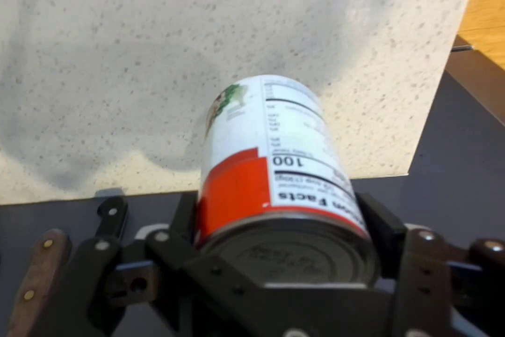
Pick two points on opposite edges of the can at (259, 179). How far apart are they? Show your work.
Real size: about 6.6 cm
Opposite edges: (201, 179), (349, 179)
Size in the image = 349 - 201 = 148 px
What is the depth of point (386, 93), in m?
0.256
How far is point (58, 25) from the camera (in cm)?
22.9
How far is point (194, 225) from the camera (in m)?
0.142
